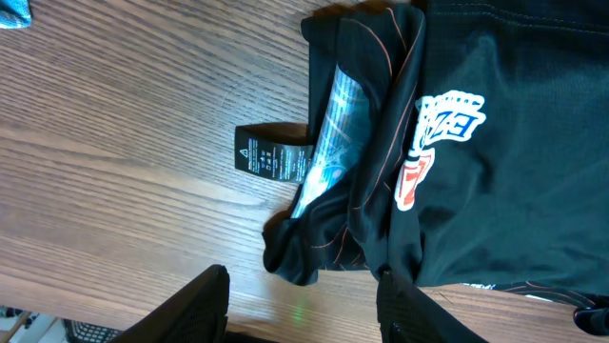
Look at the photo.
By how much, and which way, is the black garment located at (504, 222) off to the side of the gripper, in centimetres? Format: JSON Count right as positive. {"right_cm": 11.8}
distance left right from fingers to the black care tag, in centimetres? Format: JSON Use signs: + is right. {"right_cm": -1.6}
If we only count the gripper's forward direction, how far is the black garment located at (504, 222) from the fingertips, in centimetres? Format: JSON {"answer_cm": 7.8}
